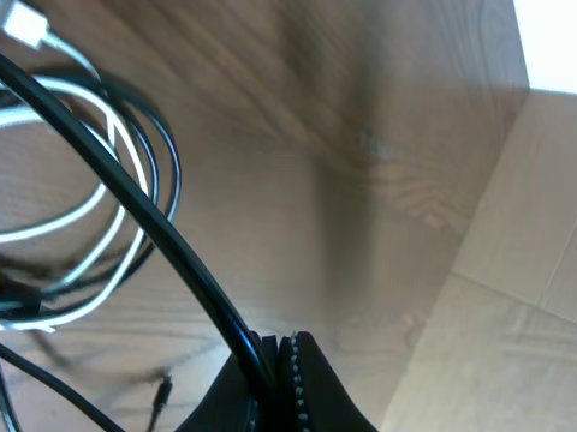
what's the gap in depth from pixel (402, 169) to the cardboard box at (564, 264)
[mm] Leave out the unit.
233
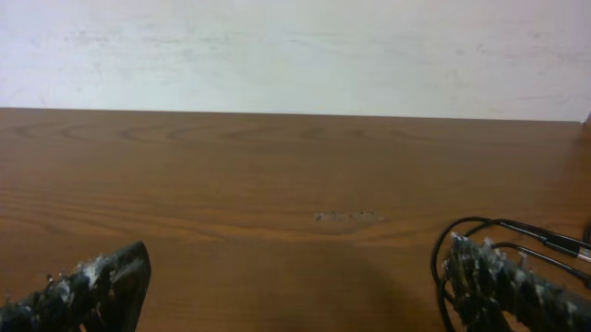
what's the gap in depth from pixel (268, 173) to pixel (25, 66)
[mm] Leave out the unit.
136
